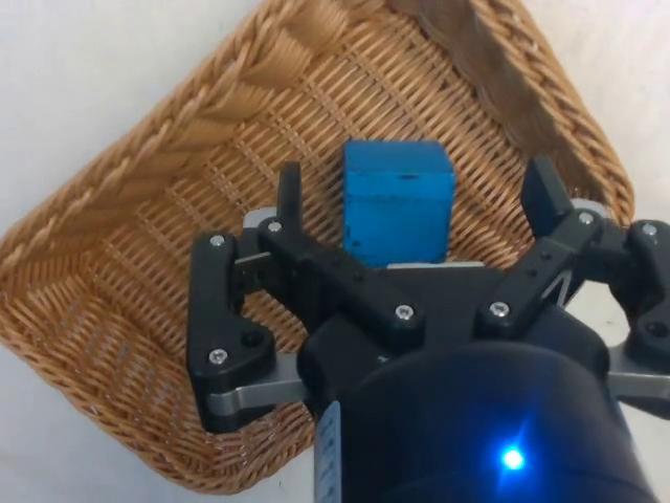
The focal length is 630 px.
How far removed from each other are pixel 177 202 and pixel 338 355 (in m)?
0.24

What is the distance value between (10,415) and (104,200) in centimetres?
21.7

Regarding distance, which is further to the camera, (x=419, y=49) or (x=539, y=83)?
(x=419, y=49)

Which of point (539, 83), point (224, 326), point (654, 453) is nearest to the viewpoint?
point (224, 326)

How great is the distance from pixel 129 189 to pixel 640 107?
0.27 m

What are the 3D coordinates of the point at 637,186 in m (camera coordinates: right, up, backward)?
(0.169, 0.043, -0.362)

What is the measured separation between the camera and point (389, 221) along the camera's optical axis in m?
0.29

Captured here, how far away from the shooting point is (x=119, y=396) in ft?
1.20

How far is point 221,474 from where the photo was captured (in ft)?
1.25

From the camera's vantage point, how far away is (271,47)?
283 millimetres

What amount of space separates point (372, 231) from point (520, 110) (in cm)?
9.0

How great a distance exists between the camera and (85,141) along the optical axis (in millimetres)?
355

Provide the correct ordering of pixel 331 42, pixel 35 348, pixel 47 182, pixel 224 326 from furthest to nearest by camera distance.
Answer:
pixel 47 182 → pixel 35 348 → pixel 331 42 → pixel 224 326

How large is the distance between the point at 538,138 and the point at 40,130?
26.3 centimetres

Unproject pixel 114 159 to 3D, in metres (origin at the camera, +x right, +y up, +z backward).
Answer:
(-0.103, 0.047, -0.295)

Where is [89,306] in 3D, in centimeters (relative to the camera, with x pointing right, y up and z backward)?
(-14.4, -2.6, -37.4)

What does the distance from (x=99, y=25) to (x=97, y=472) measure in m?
0.31

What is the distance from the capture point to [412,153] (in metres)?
0.30

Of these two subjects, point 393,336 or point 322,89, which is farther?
point 322,89

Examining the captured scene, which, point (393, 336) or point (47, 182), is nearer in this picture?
point (393, 336)

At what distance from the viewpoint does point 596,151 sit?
287mm

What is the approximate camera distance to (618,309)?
1.305 ft

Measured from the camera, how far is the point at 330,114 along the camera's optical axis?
330mm
